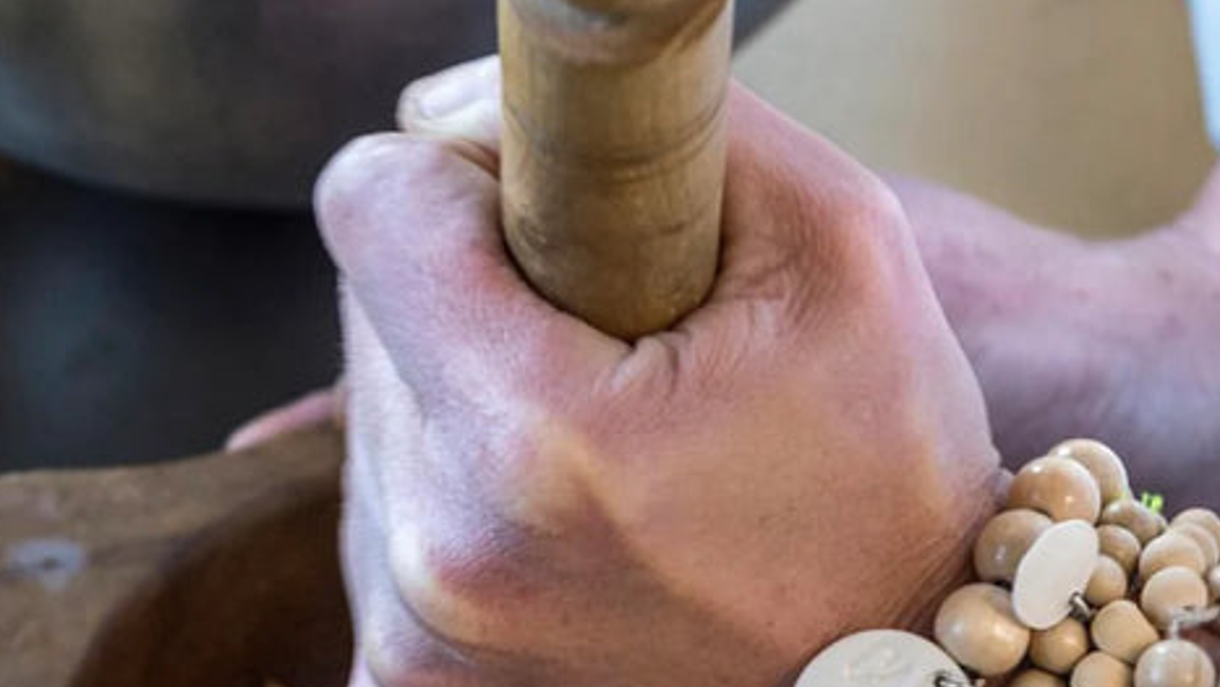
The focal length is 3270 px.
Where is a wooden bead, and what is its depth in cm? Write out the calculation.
Pixel: (980, 630)
Endpoints: (949, 596), (1014, 664)
Apparent size = √((1014 − 949)² + (664 − 596)²) = 94 px
Actual size ≈ 1.4 cm
Distance from the camera = focal length × actual size / apparent size = 3270 × 1.4 / 94 = 48.7 cm
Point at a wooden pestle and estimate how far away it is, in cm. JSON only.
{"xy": [612, 197], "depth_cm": 43.8}
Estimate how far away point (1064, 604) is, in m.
0.494
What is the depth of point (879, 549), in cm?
50.4
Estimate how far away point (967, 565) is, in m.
0.513
